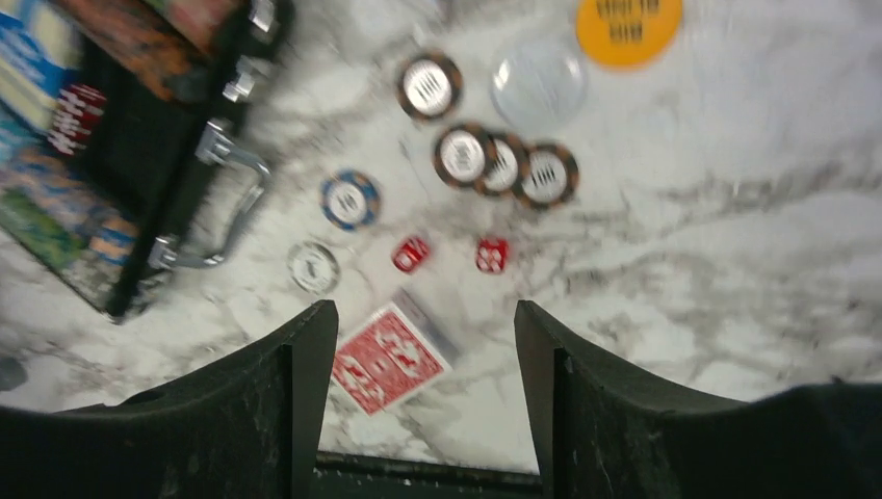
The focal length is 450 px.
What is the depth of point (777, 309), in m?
0.250
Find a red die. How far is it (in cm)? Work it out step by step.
Location: (491, 255)
Opposite edges: (491, 238), (491, 273)
Size in the image = 273 − 238 = 35 px
Physical size ≈ 2.3 cm
Depth = focal length × physical size ÷ size in the image = 450 × 2.3 ÷ 35 = 29.6 cm
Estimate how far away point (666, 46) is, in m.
0.222
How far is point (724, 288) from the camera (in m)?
0.255
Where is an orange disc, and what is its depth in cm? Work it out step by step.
Location: (626, 28)
Opposite edges: (576, 34), (675, 34)
Size in the image = 675 − 576 = 99 px
Physical size ≈ 4.7 cm
Depth = focal length × physical size ÷ size in the image = 450 × 4.7 ÷ 99 = 21.4 cm
